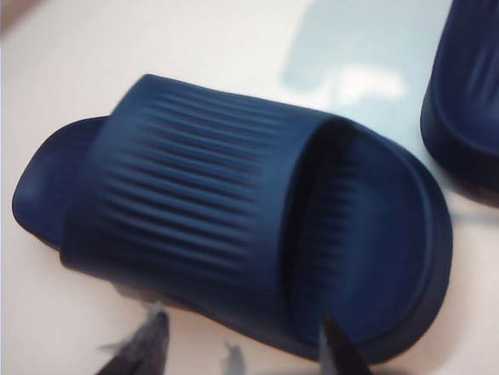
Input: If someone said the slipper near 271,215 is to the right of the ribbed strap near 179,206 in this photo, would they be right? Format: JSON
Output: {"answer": "yes"}
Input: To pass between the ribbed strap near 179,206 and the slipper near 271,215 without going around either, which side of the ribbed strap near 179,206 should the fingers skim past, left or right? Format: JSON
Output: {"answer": "right"}
